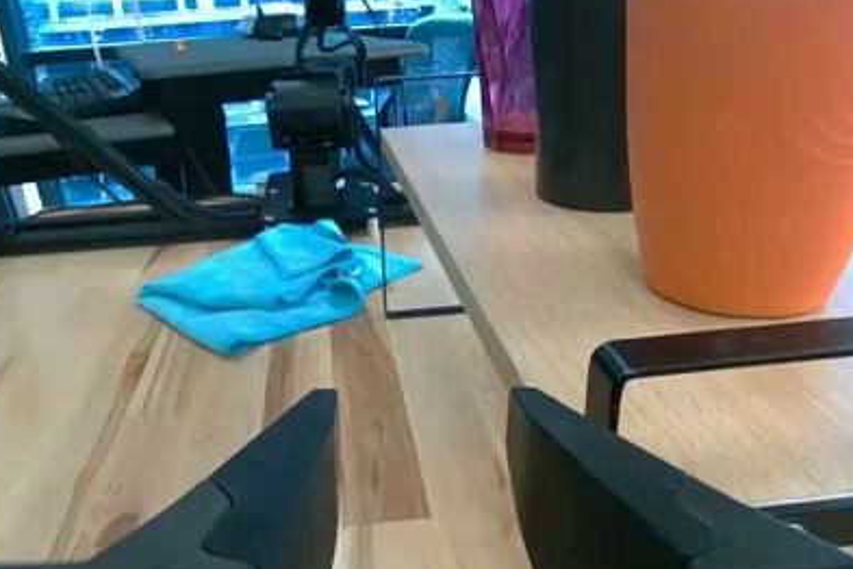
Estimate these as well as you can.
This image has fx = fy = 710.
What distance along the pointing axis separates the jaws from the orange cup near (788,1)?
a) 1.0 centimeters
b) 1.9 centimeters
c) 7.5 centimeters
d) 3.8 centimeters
c)
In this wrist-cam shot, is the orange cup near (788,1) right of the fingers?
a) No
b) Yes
b)
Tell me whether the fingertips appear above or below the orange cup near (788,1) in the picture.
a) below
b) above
a)
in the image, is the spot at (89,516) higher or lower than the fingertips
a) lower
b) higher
a)
